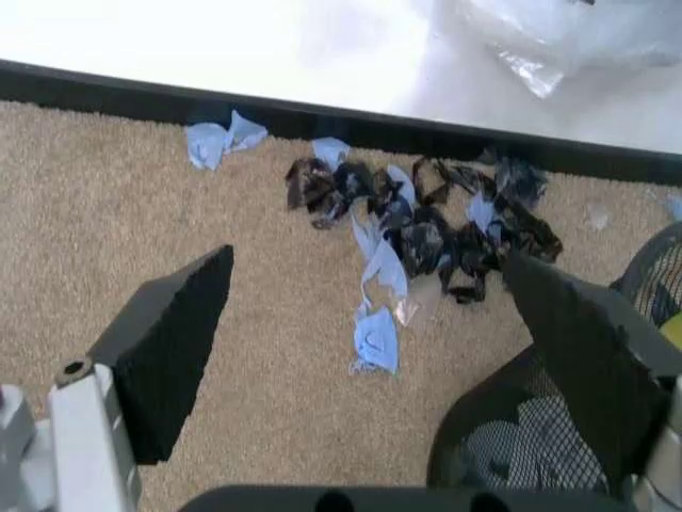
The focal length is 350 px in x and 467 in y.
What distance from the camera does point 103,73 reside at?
1.403ft

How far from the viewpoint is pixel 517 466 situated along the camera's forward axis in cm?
28.5

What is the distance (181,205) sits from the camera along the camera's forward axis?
44.3 centimetres

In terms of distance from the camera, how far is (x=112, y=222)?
421 mm

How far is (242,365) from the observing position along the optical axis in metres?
0.392

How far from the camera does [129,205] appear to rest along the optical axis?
43.2cm

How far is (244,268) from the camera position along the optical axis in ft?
1.405

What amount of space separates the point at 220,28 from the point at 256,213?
166 mm

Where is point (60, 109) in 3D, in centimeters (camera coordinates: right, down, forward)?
(-37.4, -14.9, 45.9)

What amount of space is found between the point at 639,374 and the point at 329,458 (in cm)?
34.1

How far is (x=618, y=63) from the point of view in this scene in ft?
1.000

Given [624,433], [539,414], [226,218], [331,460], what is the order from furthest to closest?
[226,218], [331,460], [539,414], [624,433]

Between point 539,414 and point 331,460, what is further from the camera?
point 331,460

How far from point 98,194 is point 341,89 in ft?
1.054

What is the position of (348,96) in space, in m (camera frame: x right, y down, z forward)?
(0.012, -0.158, 0.451)

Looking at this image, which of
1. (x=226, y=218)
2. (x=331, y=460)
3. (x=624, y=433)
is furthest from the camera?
(x=226, y=218)

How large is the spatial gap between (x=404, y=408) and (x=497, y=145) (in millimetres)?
309

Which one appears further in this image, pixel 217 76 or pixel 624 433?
pixel 217 76

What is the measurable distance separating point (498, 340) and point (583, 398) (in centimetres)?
38.6

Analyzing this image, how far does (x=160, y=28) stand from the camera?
38.4 centimetres

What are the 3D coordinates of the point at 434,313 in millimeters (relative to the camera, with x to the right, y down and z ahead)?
(119, 52, 436)

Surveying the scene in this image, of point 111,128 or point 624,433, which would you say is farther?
point 111,128

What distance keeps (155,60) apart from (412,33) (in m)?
0.306
